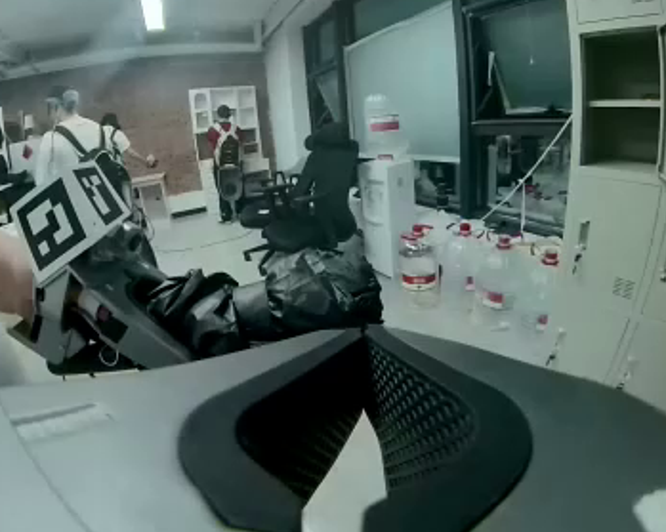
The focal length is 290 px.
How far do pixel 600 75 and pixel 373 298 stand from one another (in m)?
1.239

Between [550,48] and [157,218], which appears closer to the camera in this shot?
[550,48]

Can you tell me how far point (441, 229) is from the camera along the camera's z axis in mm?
1620

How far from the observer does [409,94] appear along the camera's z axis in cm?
202.2

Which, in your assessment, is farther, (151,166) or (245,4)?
(151,166)

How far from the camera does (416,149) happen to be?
2.196m

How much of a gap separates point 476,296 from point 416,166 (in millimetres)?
1332

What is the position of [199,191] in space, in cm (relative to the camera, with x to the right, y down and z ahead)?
(-199.4, -102.0, 402.5)

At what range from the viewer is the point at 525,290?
121.9 cm

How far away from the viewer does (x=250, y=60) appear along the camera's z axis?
3555mm

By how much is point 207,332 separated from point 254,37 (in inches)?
188.30

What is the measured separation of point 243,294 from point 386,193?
1.672 meters

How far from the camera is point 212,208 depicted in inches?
150.54

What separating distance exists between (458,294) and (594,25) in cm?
146.1

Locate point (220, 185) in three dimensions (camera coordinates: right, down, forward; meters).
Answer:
(-1.368, -0.909, 3.292)

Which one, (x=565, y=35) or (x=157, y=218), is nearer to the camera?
(x=565, y=35)

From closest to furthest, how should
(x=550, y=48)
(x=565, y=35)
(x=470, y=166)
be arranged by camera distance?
(x=565, y=35) < (x=550, y=48) < (x=470, y=166)

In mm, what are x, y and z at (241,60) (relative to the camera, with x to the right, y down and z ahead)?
(-1464, -2949, 3505)

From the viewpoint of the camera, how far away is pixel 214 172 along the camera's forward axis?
11.026 ft

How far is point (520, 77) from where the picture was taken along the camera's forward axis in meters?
1.328

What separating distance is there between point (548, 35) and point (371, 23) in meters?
1.770

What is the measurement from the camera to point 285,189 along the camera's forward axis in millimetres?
2143

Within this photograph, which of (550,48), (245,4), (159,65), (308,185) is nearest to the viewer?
(550,48)
